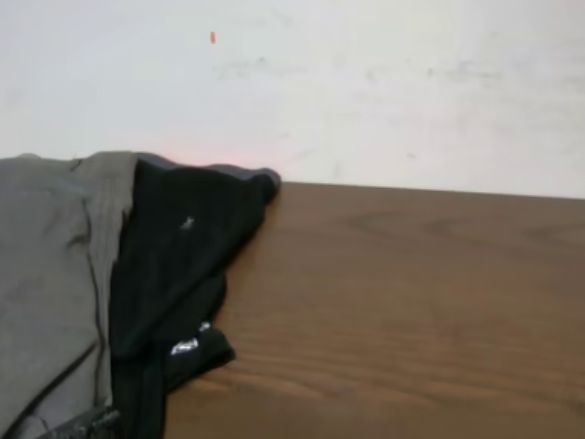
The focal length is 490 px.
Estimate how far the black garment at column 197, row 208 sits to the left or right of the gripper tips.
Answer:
Left by 16.5 cm
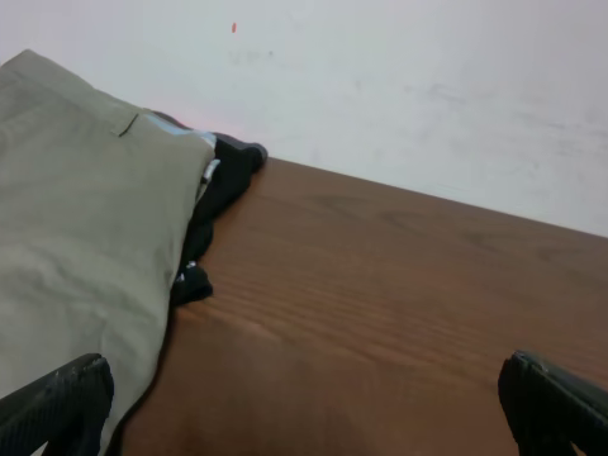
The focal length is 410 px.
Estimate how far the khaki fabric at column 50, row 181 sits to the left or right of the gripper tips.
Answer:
Left by 22.4 cm
